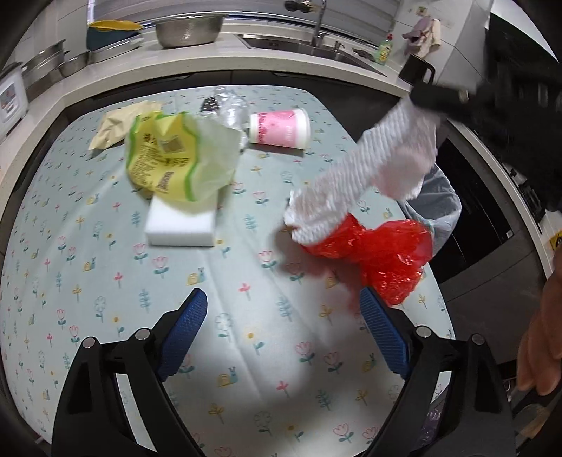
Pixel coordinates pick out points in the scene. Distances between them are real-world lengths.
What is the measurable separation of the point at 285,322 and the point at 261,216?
0.116 m

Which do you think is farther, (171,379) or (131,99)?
(131,99)

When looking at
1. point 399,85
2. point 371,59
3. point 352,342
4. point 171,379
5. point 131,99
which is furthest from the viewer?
point 371,59

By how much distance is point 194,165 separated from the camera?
0.164 meters

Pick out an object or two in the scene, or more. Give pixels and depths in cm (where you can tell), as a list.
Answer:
- red plastic bag (383, 253)
- worktop (246, 316): 18.0 cm
- white paper towel (369, 172): 12.8 cm

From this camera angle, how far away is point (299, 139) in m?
0.289

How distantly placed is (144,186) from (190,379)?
0.647ft

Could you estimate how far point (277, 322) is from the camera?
0.182 m

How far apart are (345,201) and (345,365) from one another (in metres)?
0.150

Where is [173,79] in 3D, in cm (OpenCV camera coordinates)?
(-27.5, -37.6, 40.2)

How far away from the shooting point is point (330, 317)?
192mm

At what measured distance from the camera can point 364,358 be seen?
17.3cm

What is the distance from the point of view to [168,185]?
17.8cm

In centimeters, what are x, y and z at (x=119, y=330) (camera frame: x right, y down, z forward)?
(-15.3, 9.7, 14.4)

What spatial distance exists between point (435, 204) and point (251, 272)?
18.69 inches

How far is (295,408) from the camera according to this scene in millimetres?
139

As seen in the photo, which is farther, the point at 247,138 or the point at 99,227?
the point at 247,138

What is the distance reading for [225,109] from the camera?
0.267m
